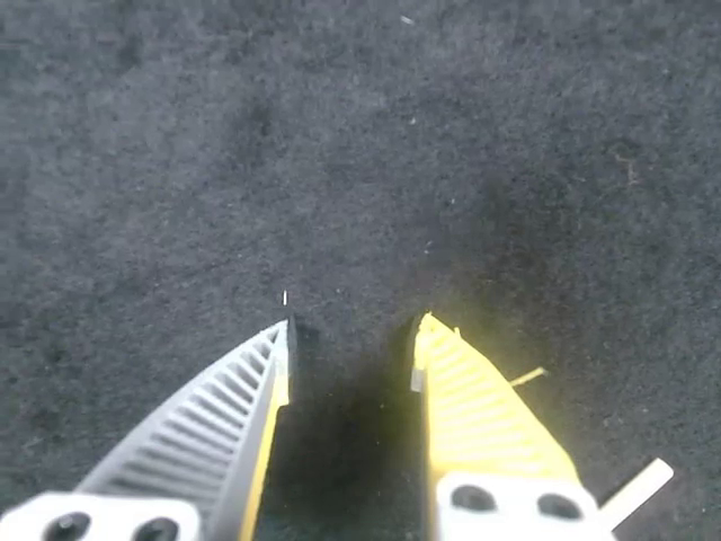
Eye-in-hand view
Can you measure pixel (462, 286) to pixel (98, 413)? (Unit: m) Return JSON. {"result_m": 0.093}
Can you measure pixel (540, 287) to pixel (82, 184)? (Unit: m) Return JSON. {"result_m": 0.109}
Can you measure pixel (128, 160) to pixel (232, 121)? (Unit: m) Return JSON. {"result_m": 0.024}
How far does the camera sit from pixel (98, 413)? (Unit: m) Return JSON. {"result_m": 0.123}
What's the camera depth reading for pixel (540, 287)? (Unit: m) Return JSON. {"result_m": 0.128}
